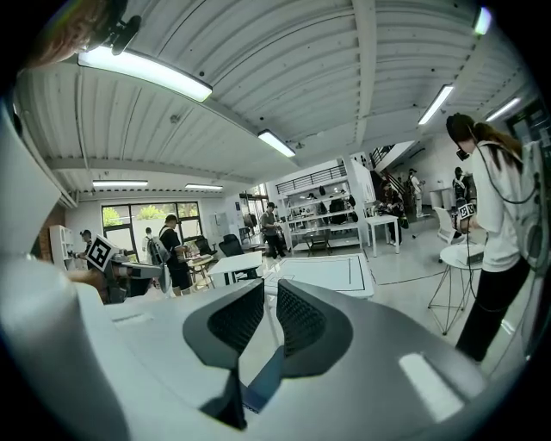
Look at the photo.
What is the depth value of point (x=310, y=127)?
1: 7.4 feet
2: 2.6 feet
3: 5.2 feet
4: 3.7 feet
=> 1
How far is point (x=286, y=230) from me, looking through this camera?
1: 11.7 feet
2: 5.4 feet
3: 25.6 feet
=> 1
What is the distance between the camera and point (x=240, y=114)?
1: 11.8 feet
2: 5.4 feet
=> 2
I want to know how far point (x=349, y=148) is from the camera.
1: 17.8 feet
2: 3.4 feet
3: 10.2 feet
4: 5.9 feet
=> 3
Distance of point (x=231, y=142) from the lens?
1: 2.3 feet
2: 7.5 feet
3: 1.2 feet
4: 4.1 feet
=> 2
How far is point (x=240, y=114) located from point (x=231, y=142)?
1: 0.5 feet
2: 1.1 feet
3: 0.2 feet
4: 2.4 feet
=> 4
From the camera, how far is point (x=285, y=226)?
1: 18.9 feet
2: 30.5 feet
3: 11.7 feet
=> 3
What depth would a depth sensor at the camera report for point (x=195, y=260)?
1: 15.4 feet
2: 31.5 feet
3: 7.5 feet
4: 64.5 feet
=> 3
